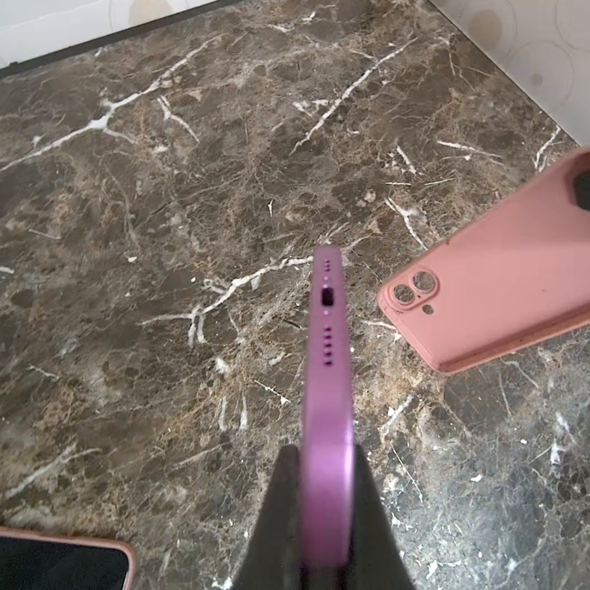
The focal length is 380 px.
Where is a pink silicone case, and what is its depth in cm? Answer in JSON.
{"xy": [545, 265], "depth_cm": 20.2}
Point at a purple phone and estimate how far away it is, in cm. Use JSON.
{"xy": [328, 457], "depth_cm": 5.5}
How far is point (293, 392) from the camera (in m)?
0.32
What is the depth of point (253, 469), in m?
0.29
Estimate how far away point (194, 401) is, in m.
0.30
